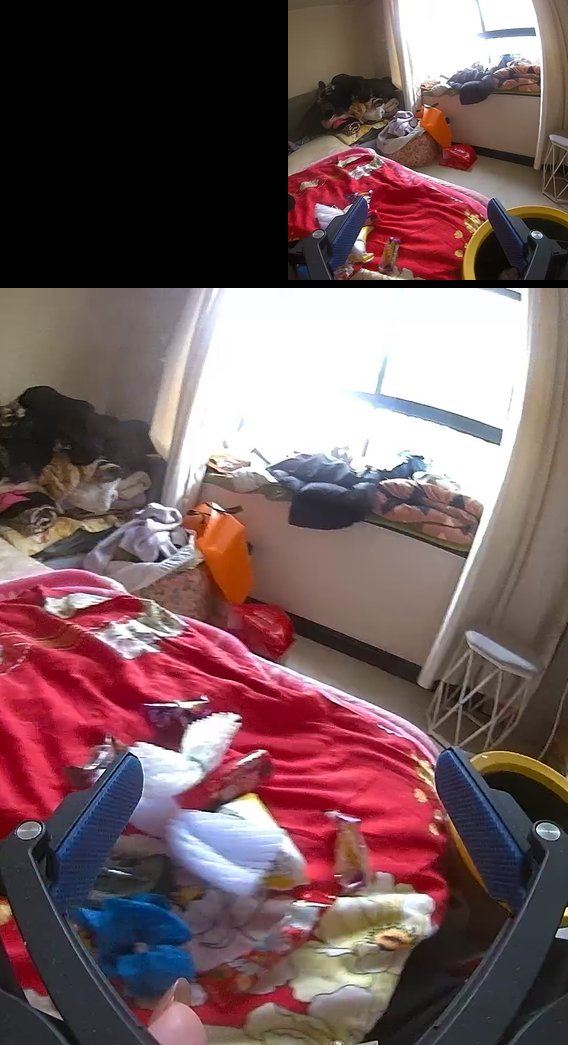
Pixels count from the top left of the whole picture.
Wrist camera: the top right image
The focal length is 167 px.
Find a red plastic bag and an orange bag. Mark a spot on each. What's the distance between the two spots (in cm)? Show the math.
Red plastic bag: at (459, 155), depth ≈ 155.0 cm
Orange bag: at (437, 127), depth ≈ 161.1 cm
Difference across the image ≈ 34.3 cm
Depth difference = 161.1 - 155.0 = 6.1 cm
Distance = sqrt(difference across the image^2 + depth difference^2) = sqrt(34.3^2 + 6.1^2) = 34.8 cm
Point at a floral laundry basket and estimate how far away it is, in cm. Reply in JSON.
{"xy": [415, 151], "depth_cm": 158.8}
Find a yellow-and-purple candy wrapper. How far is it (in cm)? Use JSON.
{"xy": [391, 254], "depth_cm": 25.0}
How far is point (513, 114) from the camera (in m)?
1.288
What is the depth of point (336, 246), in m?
0.066
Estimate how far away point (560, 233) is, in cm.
24.6
